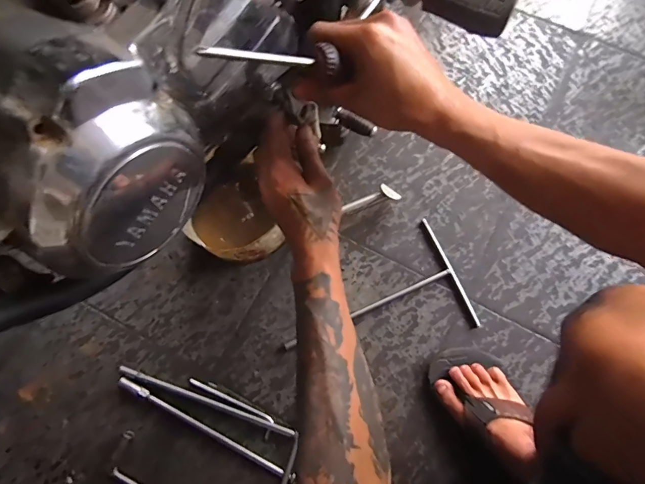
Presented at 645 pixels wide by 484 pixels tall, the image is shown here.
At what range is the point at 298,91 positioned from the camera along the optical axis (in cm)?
32.0

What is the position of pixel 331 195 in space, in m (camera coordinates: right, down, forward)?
(0.009, -0.043, 0.354)

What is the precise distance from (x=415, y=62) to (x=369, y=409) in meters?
0.277

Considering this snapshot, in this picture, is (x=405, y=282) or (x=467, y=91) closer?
(x=405, y=282)

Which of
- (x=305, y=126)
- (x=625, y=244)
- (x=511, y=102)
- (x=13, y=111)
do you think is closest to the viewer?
(x=13, y=111)

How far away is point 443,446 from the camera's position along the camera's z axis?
1.811 feet

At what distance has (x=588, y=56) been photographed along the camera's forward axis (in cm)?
71.3

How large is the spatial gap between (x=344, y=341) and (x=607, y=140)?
25.95 inches

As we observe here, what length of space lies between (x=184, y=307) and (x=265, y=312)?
135 millimetres

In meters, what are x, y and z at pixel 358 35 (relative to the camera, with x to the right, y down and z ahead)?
(0.026, -0.146, 0.272)

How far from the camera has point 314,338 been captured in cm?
32.6

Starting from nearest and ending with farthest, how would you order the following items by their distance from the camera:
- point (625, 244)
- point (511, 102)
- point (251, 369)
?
point (625, 244), point (251, 369), point (511, 102)

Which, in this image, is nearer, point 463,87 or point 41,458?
point 41,458

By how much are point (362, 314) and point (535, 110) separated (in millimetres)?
498

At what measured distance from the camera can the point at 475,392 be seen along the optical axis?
539 millimetres

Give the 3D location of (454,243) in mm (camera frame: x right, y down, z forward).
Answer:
(223, 3, 632)

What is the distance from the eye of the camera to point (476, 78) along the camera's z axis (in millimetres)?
724

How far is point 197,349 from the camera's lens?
631 mm

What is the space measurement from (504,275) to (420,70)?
0.443 meters

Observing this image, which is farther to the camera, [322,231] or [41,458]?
[41,458]

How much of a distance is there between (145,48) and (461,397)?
0.547m

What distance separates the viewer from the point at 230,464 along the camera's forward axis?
583 mm

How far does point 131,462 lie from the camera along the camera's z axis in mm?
591
